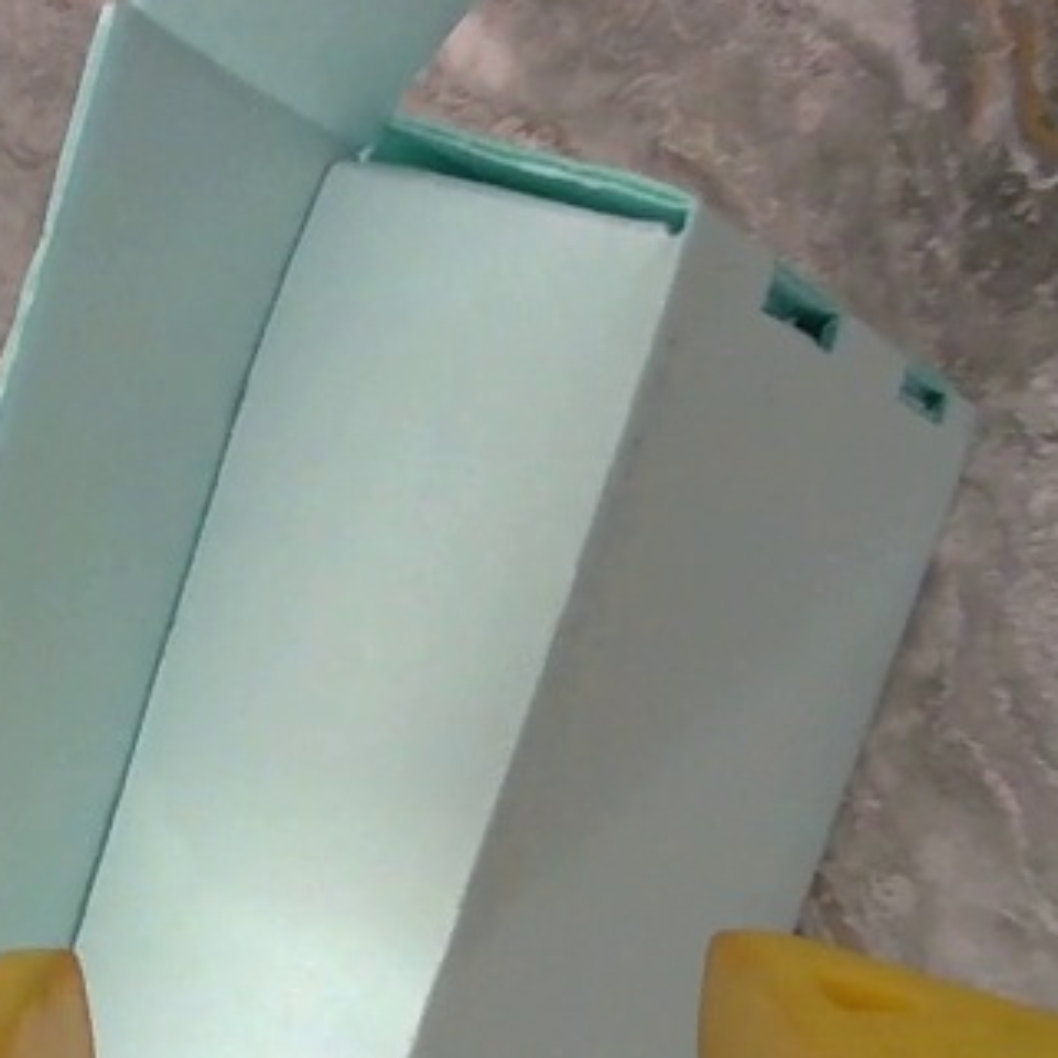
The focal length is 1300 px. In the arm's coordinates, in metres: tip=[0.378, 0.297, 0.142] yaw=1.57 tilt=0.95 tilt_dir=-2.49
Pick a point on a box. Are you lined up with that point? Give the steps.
Box: at (444, 712)
Where the gripper would land if lowered vertically: (954, 922)
Gap right in the image ≈ -0.012 m
Gap up in the image ≈ 0.023 m
Image right, in the arm's axes = (cos(yaw), sin(yaw)) = (cos(1.57), sin(1.57)) = (0.001, 1.000)
Image up, in the arm's axes = (-sin(yaw), cos(yaw)) = (-1.000, 0.001)
Move = gap right × image right + gap up × image up = -0.012 × (0.001, 1.000) + 0.023 × (-1.000, 0.001) = (-0.023, -0.012) m
Goal = tip + move = (0.378, 0.297) + (-0.023, -0.012) = (0.355, 0.285) m
Length of the move = √((-0.023)² + (-0.012)²) = 0.026 m
Lined up (within 0.02 m)? 0.026 ≥ 0.02, so no
